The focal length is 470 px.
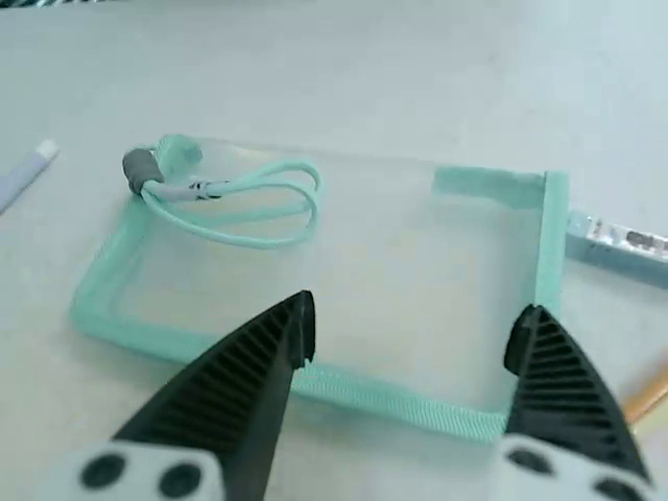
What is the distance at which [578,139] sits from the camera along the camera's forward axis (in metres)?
0.246

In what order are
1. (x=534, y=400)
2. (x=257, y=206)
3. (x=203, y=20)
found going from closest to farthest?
1. (x=534, y=400)
2. (x=257, y=206)
3. (x=203, y=20)

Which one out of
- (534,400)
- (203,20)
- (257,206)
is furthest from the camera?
(203,20)

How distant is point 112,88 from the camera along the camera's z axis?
1.130ft

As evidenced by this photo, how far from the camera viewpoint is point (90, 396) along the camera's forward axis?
20.7cm

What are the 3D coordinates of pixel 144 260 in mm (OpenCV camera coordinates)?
(-102, 5, 240)

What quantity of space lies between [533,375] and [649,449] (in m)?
0.090

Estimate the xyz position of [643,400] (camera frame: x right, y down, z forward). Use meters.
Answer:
(0.100, 0.050, 0.159)

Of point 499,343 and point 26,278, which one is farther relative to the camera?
point 26,278

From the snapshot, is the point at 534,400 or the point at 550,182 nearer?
the point at 534,400

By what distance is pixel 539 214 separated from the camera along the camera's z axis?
0.218 metres

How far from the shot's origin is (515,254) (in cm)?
20.6

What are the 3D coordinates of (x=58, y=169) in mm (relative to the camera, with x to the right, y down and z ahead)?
(-183, -52, 302)

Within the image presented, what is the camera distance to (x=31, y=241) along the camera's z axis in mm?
269

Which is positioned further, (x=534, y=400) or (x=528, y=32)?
(x=528, y=32)

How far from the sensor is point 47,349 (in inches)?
8.89

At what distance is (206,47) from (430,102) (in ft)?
0.611

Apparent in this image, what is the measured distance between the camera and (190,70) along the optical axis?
34.2cm

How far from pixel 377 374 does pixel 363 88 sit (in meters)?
0.190

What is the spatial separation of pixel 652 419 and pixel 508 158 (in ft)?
0.456

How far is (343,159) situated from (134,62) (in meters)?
0.210

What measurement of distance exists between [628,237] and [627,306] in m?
0.027

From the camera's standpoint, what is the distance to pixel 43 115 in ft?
1.105
